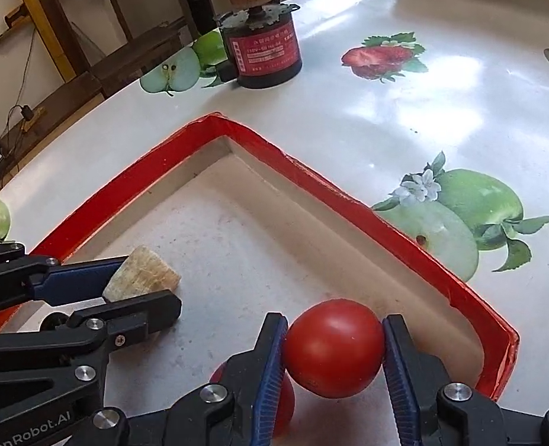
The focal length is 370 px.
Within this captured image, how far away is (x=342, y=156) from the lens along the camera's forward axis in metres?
0.21

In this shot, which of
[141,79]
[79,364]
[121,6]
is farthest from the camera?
[121,6]

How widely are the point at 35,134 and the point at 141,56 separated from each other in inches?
25.78

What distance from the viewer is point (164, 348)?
15.8cm

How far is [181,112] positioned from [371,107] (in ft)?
0.50

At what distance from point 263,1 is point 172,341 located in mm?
227

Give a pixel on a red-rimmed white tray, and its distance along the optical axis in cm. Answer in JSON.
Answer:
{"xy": [310, 173], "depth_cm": 15.9}

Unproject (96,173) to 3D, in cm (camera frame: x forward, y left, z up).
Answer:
(26.4, 14.3, 3.9)

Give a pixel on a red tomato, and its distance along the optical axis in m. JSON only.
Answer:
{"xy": [334, 346], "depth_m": 0.099}

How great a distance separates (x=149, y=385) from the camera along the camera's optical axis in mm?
149

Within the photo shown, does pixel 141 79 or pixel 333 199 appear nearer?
pixel 333 199

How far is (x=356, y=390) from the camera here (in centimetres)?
10.3

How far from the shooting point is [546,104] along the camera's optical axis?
19.4cm

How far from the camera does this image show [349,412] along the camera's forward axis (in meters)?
0.12

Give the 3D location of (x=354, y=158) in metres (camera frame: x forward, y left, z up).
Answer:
(0.203, -0.045, 0.037)

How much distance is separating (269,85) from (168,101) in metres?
0.09

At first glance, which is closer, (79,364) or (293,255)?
(79,364)

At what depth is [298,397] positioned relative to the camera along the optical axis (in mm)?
131

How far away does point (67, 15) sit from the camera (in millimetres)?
1430
